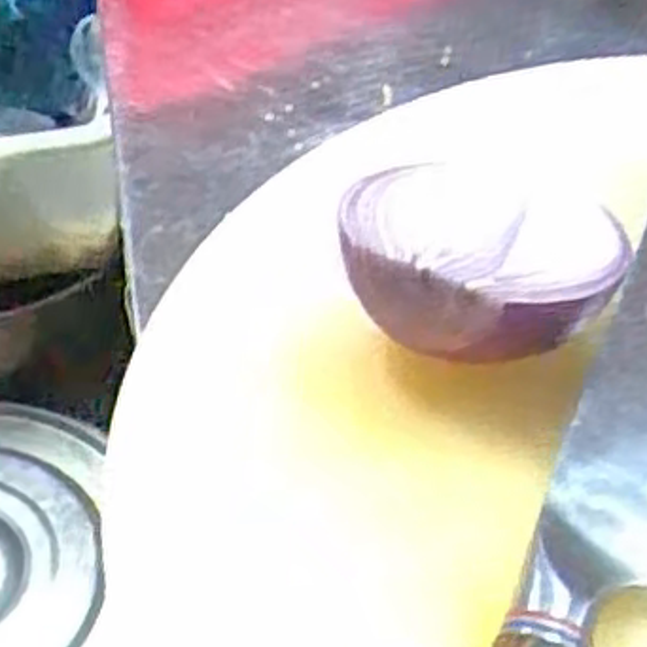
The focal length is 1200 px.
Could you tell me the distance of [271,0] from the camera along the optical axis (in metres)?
0.720

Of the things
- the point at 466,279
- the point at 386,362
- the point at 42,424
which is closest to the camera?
the point at 466,279

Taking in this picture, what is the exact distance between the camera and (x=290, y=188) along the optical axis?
0.501m

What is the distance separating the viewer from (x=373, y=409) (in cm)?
44.7

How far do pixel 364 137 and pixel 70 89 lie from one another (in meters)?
0.711

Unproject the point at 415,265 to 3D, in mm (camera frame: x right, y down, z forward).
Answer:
(29, -18, 395)

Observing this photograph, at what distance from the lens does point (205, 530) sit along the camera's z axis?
0.469m

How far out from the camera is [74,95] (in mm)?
1160

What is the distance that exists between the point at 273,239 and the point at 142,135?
20.4 centimetres

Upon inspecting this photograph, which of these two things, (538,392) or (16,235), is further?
(16,235)

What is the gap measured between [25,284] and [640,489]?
0.912m

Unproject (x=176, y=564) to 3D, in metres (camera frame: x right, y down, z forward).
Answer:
(-0.058, 0.095, 0.466)

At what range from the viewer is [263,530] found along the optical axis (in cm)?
46.3

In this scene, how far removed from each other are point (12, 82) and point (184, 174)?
0.597 metres

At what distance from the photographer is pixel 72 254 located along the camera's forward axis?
3.820 ft

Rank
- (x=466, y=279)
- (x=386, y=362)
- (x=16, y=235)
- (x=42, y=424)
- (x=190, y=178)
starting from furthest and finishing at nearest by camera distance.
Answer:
1. (x=42, y=424)
2. (x=16, y=235)
3. (x=190, y=178)
4. (x=386, y=362)
5. (x=466, y=279)

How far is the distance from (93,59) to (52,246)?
0.181 meters

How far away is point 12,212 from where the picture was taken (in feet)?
3.649

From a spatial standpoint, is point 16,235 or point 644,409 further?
point 16,235

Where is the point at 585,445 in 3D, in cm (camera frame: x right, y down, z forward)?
(8.6, 4.1, 40.4)

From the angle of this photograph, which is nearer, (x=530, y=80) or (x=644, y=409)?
(x=644, y=409)

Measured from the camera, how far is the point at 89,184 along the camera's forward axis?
3.538ft

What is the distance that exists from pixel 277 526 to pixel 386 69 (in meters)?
0.313
